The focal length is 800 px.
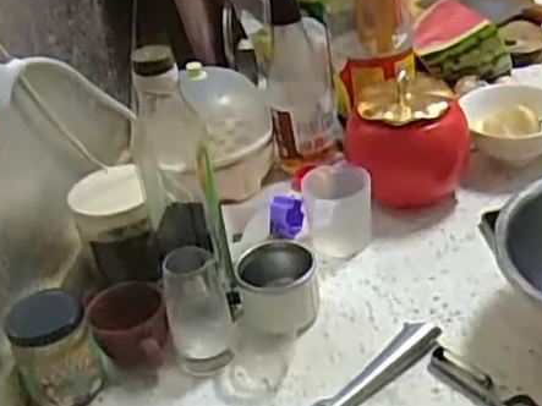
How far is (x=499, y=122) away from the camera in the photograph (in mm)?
864

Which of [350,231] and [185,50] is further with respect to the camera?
[185,50]

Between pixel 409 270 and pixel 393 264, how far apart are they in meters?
0.017

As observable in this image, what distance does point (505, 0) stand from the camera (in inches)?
53.12

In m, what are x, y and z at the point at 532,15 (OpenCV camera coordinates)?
(0.390, -0.280, 1.157)

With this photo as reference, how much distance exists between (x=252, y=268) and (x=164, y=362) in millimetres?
108

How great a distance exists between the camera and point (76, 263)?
0.730 m

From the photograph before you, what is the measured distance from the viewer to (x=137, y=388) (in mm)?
669

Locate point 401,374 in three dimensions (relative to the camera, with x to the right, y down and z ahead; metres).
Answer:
(0.103, 0.136, 0.629)

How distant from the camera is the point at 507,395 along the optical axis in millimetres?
595

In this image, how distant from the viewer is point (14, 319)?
0.618 meters

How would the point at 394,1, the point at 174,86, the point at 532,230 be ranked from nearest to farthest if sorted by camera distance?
the point at 174,86, the point at 532,230, the point at 394,1

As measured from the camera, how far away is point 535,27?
1.149m

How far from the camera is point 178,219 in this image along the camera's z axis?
678 mm

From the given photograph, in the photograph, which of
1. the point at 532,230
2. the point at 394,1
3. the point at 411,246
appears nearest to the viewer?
the point at 532,230

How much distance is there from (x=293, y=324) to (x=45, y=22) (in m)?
0.363

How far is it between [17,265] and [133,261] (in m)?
0.099

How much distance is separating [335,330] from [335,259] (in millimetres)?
97

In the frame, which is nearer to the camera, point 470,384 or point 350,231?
point 470,384

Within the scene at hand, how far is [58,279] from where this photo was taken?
0.743 m

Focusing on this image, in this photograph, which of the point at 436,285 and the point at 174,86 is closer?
the point at 174,86

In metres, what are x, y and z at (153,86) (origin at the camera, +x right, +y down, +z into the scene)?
(-0.088, -0.088, 0.601)

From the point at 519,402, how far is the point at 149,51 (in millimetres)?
376
